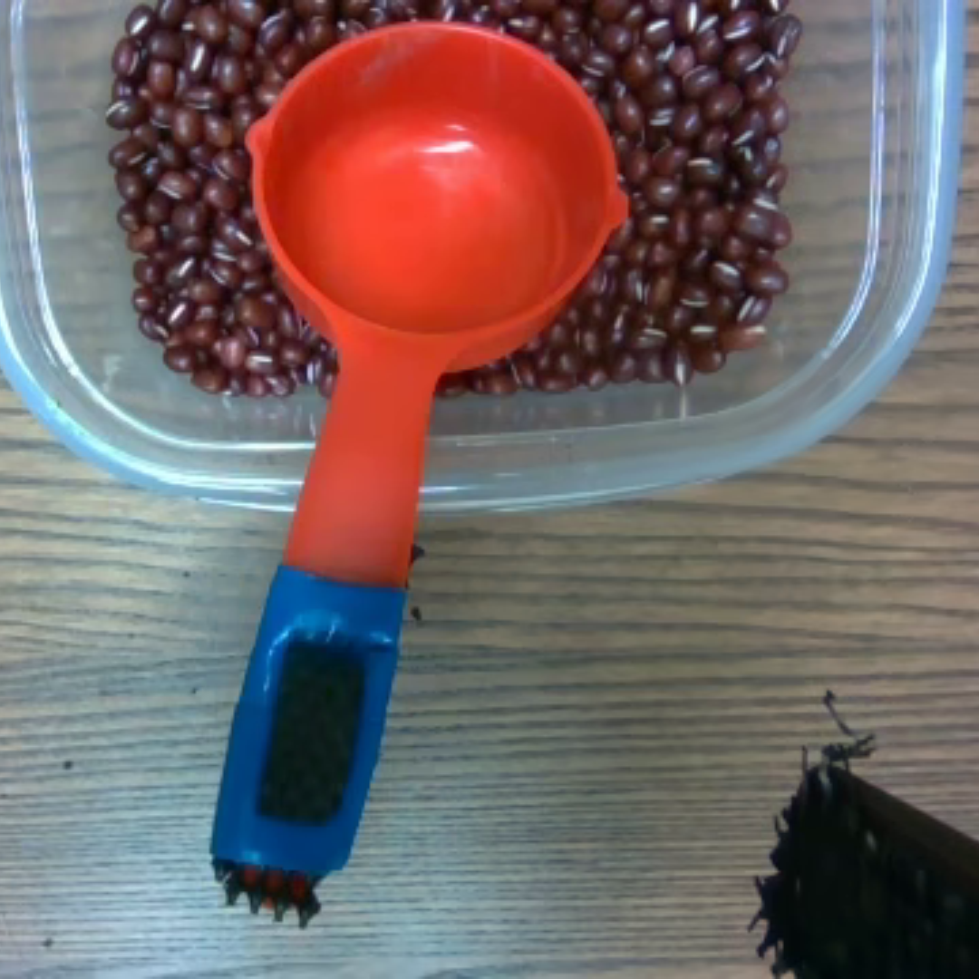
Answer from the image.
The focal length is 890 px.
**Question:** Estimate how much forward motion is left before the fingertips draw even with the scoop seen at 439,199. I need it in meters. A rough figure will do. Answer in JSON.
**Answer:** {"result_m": 0.10}

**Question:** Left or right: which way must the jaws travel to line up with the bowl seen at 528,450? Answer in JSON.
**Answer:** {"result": "right"}

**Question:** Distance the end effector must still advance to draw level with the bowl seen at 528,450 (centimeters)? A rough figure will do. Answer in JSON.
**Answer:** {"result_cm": 7}

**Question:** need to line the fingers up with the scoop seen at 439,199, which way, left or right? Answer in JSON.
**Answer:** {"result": "right"}

